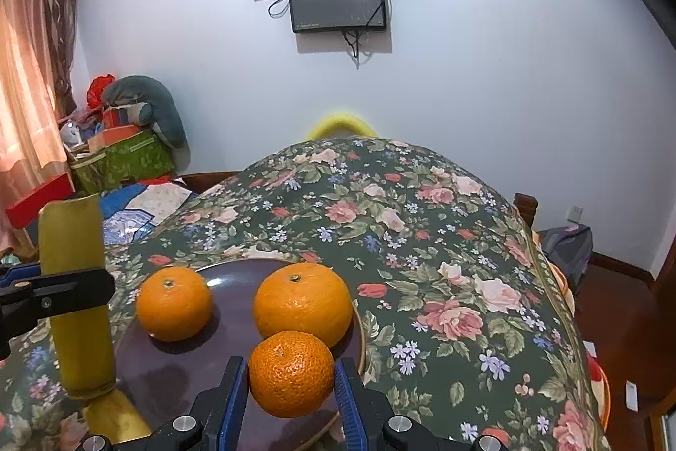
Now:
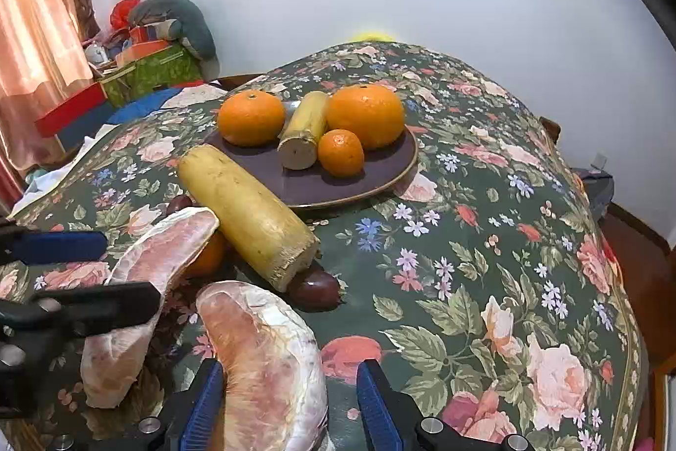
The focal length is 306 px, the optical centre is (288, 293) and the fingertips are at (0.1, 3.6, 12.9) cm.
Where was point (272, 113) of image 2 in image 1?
[192, 309]
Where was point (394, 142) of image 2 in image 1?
[340, 336]
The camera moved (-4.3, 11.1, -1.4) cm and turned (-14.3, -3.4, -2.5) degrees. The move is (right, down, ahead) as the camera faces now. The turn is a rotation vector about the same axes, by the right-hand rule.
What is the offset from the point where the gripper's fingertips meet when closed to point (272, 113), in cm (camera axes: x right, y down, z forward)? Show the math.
Match in image 1: (192, 309)
Lens distortion: too large to triangulate
Depth by eye ≈ 23.8 cm
Right of the camera ≈ -1.4 cm
Down from the camera ≈ -16.0 cm
From the fingertips = (right, down, depth) - fingertips = (-1.4, -16.0, 23.8) - (0.1, 3.6, 12.9) = (-1.5, -19.6, 10.9) cm
Between the fingers? no
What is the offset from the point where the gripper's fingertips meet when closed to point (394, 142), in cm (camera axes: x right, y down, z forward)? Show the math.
Match in image 1: (340, 336)
Lens distortion: too large to triangulate
Depth by eye ≈ 22.7 cm
Right of the camera ≈ 9.0 cm
Down from the camera ≈ -12.9 cm
From the fingertips = (right, down, depth) - fingertips = (9.0, -12.9, 22.7) - (0.1, 3.6, 12.9) = (8.9, -16.5, 9.8) cm
Between the fingers? no
